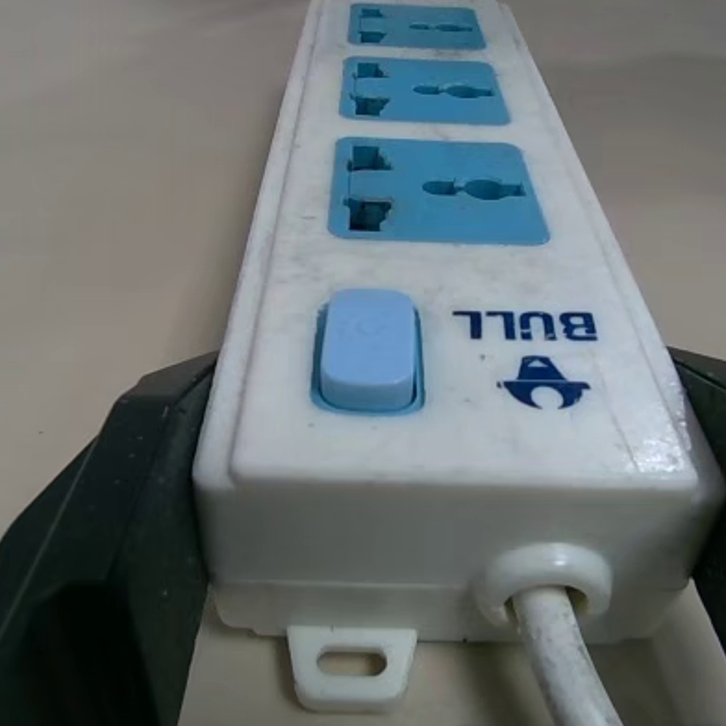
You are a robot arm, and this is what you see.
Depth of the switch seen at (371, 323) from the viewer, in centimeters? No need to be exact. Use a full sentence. Along the camera's viewing axis, the switch seen at (371, 323) is 8 centimeters out.
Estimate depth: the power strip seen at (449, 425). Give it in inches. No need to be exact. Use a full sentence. The power strip seen at (449, 425) lies at roughly 3 inches from the camera.
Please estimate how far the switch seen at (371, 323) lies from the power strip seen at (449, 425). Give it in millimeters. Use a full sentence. From the switch seen at (371, 323) to the power strip seen at (449, 425) it is 15 millimeters.
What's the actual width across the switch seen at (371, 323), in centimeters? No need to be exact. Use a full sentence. From the image, the width of the switch seen at (371, 323) is estimated at 1 centimeter.
